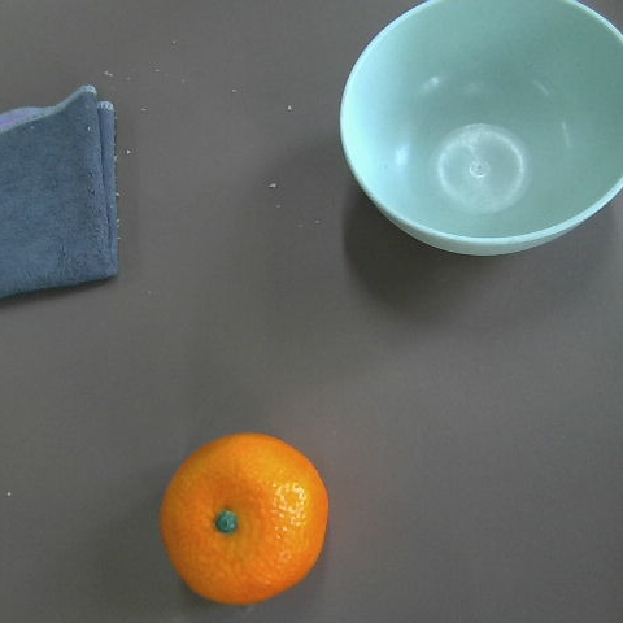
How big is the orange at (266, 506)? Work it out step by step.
Physical span ≈ 7.0 cm
Opposite edges: (169, 555), (321, 479)
Apparent span = √((321 − 169)² + (555 − 479)²) = 170 px
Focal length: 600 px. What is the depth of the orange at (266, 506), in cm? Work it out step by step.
Distance from the camera = focal length × physical span / apparent span = 600 × 7.0 / 170 = 24.7 cm
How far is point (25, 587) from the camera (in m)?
0.303
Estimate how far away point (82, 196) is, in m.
0.350
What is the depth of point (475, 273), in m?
0.307
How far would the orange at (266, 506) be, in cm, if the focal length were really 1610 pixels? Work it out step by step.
Distance from the camera = focal length × physical span / apparent span = 1610 × 7.0 / 170 = 66.3 cm
